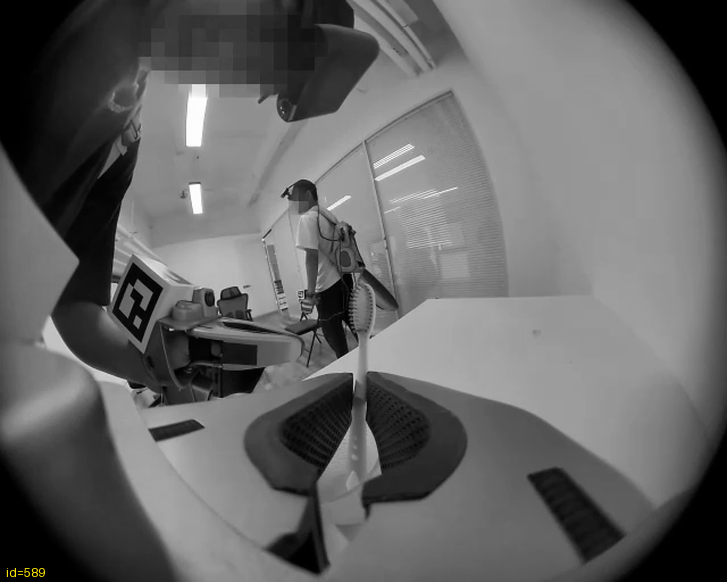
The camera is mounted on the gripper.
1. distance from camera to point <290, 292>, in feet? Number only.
12.9
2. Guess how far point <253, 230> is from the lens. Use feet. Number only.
14.5
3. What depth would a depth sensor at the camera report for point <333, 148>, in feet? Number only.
6.4
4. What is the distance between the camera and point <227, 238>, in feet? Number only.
12.8
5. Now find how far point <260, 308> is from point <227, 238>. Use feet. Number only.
7.2
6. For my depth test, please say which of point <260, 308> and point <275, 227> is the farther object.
point <260, 308>
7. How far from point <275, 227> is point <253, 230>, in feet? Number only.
4.1
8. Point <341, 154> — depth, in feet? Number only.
6.2
